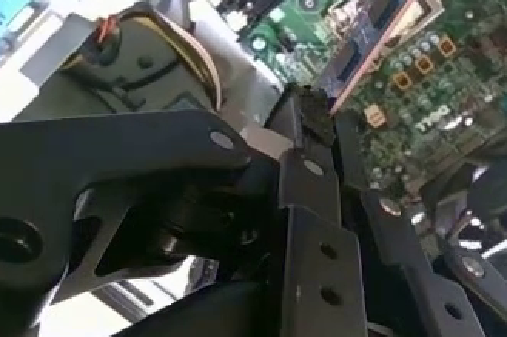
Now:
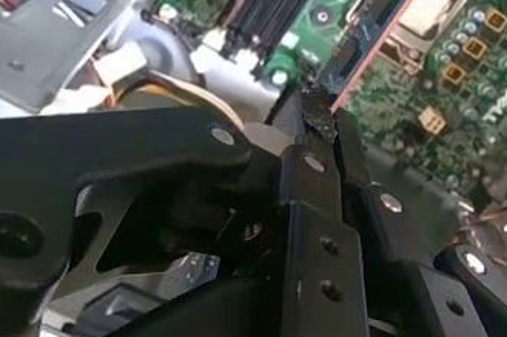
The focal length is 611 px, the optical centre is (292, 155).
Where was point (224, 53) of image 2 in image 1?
[219, 9]
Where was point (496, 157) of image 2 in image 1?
[418, 161]
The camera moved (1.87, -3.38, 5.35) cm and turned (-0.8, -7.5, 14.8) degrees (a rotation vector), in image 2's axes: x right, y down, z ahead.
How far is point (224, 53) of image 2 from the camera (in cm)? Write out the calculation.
Match in image 1: (219, 9)
Lens distortion: small
Without the rotation = (219, 9) rotated by (0.8, 7.5, -14.8) degrees = (263, 15)
Shift in x = 263 - 224 = 39 px
Pixels from centre = 263 - 292 = -29 px
Depth = (focal length * move right - pixels from centre * move ahead) / shift = (611 * 1.87 - (-29) * 5.35) / 39 = (1142.57 - (-155.15)) / 39 = 1297.72 / 39 = 33.3 cm
